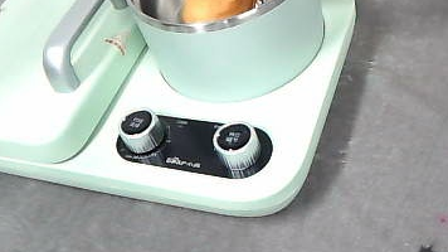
**Question:** Where is the knob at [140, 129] located with respect to the camera? Answer as x, y, z in mm, with axes x right, y down, z forward.
**Answer:** [-64, -4, 449]

